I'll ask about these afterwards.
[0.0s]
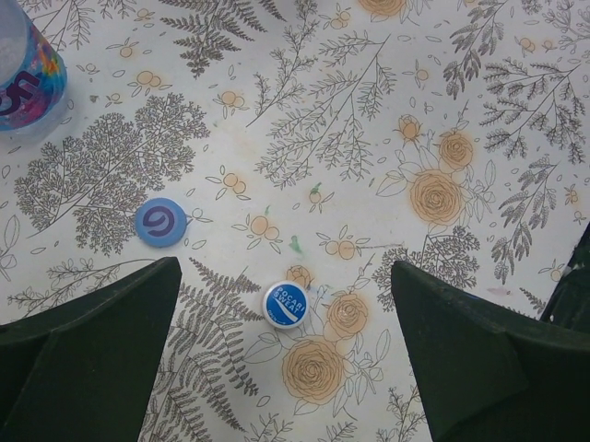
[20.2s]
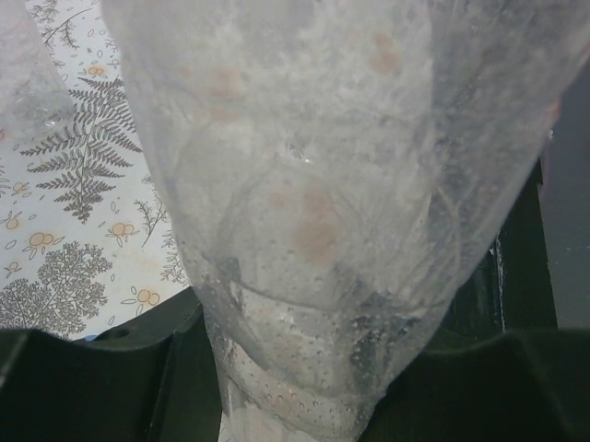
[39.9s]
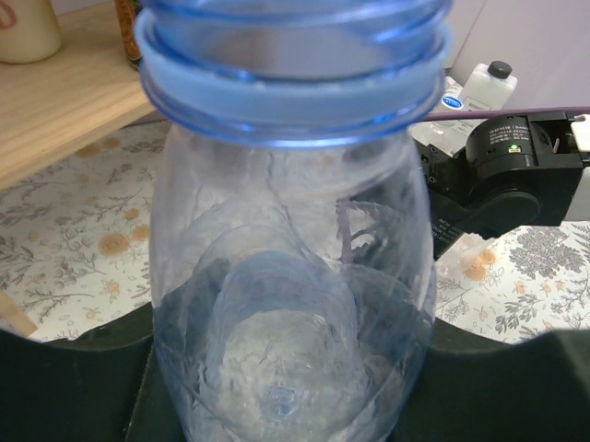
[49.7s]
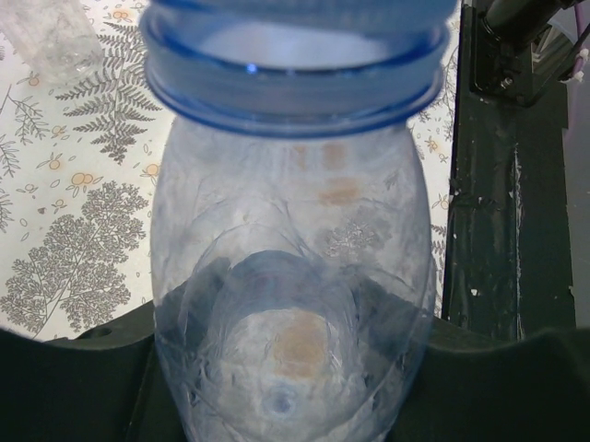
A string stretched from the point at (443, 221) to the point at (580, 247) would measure 5.6 inches.
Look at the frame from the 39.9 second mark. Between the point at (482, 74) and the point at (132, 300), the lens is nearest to the point at (132, 300).
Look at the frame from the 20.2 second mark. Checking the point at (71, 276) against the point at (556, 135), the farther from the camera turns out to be the point at (556, 135).
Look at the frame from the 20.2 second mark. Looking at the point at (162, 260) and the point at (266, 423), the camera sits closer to the point at (266, 423).
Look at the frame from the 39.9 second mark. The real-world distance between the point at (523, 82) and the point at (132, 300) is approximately 35.8 inches.
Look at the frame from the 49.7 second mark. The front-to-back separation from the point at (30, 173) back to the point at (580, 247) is 2.0 inches.
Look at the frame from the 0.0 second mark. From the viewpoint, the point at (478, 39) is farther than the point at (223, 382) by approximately 2.7 inches.
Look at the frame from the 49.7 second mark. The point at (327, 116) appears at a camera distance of 13.7 inches.
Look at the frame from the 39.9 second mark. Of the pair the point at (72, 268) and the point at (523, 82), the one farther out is the point at (523, 82).
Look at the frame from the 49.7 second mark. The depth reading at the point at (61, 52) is 12.7 inches.
